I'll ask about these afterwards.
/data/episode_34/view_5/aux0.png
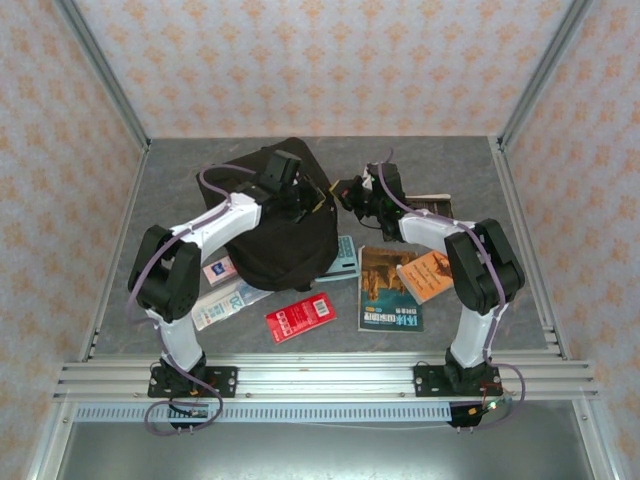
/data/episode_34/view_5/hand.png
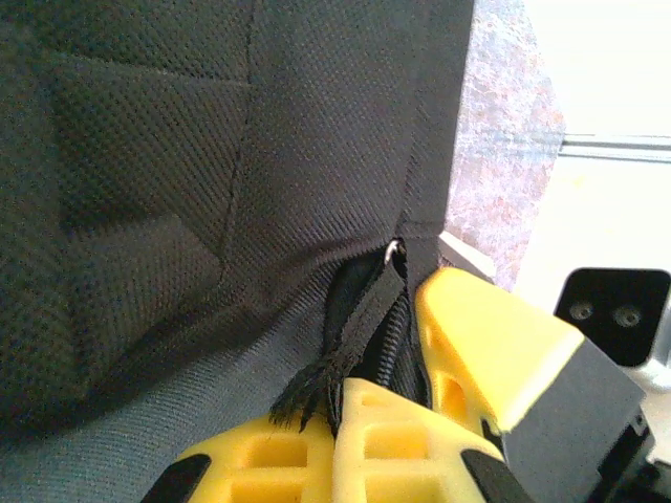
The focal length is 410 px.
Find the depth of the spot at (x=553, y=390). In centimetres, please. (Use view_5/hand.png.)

9.8

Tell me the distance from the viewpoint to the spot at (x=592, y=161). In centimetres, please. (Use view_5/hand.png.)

65.1

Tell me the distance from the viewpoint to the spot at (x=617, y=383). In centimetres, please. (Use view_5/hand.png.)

10.8

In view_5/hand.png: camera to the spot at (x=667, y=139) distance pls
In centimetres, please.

57.4

